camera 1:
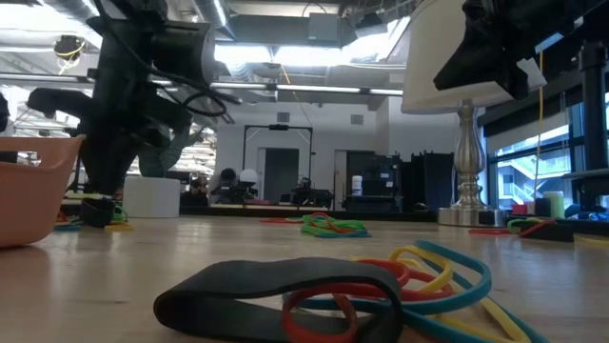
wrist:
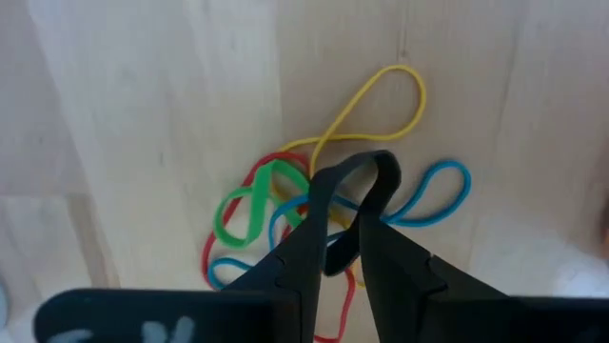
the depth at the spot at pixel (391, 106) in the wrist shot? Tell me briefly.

Somewhere near 0.129 m.

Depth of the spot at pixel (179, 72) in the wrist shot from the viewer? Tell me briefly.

About 0.125 m.

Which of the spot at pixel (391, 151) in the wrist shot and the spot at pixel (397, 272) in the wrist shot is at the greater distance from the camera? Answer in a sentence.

The more distant is the spot at pixel (391, 151) in the wrist shot.

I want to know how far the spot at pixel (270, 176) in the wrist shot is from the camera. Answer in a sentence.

That's 0.139 m.

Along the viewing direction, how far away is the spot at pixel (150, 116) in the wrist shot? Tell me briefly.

0.132 m.

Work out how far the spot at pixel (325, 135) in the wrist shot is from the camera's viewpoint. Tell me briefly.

0.134 m, roughly.

